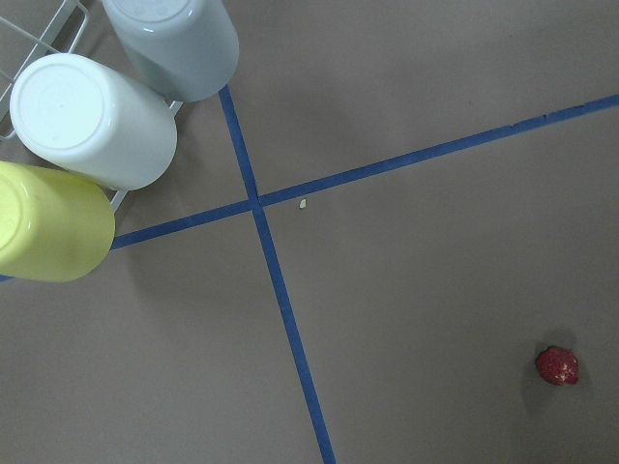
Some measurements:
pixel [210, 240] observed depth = 15.3 inches
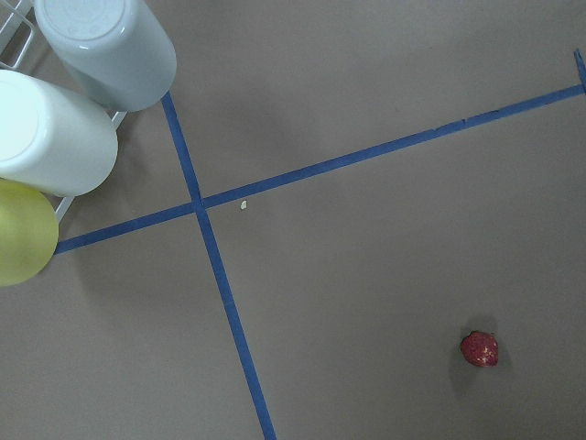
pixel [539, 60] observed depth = 16.6 inches
